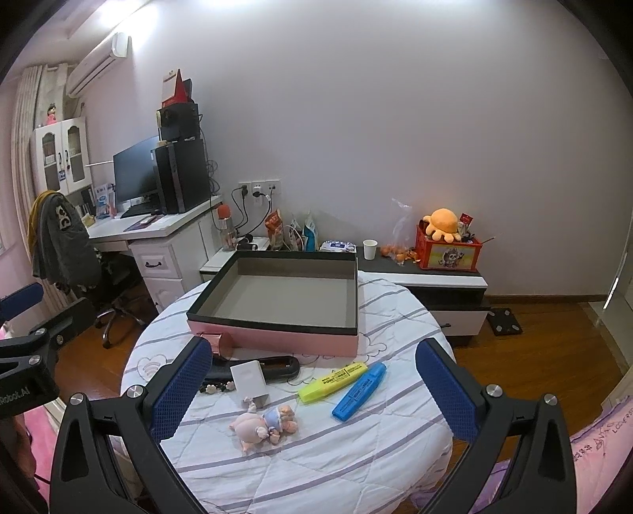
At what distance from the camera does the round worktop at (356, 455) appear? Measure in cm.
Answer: It's roughly 21.6 centimetres from the lens.
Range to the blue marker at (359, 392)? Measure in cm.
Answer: The depth is 28.5 centimetres.
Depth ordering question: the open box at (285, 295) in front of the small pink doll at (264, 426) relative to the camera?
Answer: no
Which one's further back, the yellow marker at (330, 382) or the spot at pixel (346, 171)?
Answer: The spot at pixel (346, 171) is deeper.
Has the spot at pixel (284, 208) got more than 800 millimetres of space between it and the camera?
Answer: yes
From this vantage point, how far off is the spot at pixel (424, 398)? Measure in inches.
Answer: Approximately 10.7 inches.
